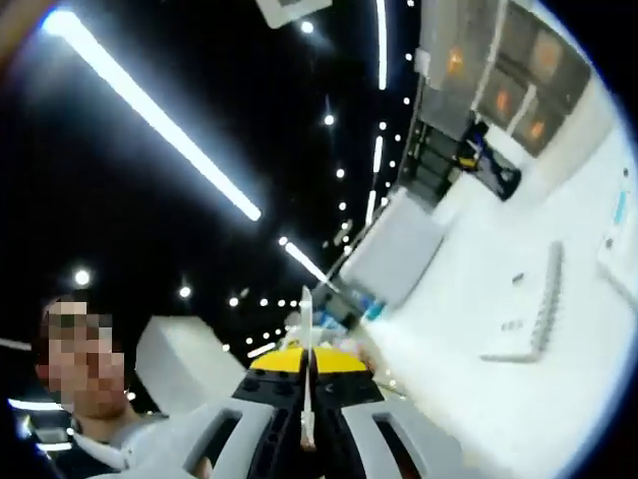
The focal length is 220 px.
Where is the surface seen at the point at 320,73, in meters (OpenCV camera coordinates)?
(0.041, -2.310, 2.351)

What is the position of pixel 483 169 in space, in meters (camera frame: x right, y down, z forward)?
(0.311, -0.135, 0.303)

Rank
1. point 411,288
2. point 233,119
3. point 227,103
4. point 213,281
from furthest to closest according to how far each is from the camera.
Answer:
point 213,281 → point 233,119 → point 227,103 → point 411,288

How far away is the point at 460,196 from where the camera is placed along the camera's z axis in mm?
823

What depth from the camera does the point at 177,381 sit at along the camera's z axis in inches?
60.92

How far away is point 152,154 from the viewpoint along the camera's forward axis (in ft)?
4.827

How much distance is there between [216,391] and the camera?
1765mm

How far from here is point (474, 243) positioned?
370 millimetres

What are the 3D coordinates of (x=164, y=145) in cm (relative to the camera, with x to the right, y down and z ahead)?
(-146.4, -91.9, 153.3)

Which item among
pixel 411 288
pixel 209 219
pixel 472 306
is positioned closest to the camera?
pixel 472 306

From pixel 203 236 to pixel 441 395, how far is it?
116.50 inches

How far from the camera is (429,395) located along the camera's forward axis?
0.575ft

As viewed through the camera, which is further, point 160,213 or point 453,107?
point 160,213

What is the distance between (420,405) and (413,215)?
0.661m

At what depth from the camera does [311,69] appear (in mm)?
2219

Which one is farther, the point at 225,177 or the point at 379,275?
the point at 225,177

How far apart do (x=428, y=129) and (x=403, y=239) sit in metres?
5.301

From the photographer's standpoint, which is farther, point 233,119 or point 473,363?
point 233,119

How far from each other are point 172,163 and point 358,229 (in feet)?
18.476

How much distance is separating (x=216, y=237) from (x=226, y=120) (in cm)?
159.6

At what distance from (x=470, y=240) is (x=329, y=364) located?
47.0cm

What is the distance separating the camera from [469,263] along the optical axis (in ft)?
1.111

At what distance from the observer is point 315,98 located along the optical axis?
262.7cm
